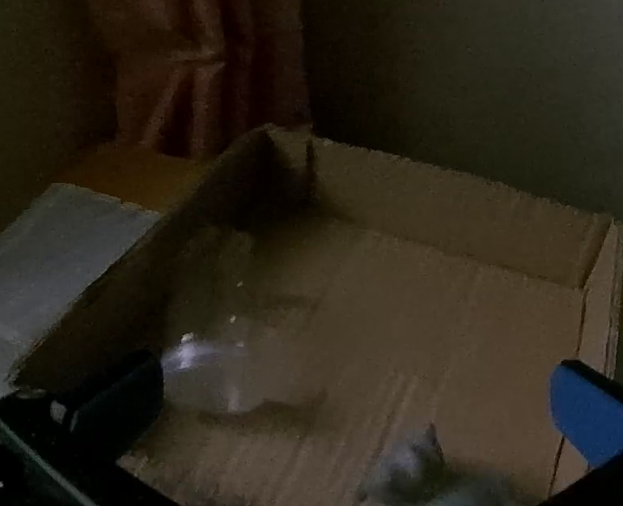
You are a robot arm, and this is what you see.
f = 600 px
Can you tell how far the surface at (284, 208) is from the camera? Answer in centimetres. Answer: 43.8 cm
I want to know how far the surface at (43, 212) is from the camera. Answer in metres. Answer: 0.448 m
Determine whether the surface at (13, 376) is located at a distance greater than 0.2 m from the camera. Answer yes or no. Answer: Yes
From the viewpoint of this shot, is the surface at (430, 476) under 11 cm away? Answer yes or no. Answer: No
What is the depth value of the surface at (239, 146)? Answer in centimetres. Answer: 38.8 cm
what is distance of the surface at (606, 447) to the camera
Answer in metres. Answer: 0.098 m
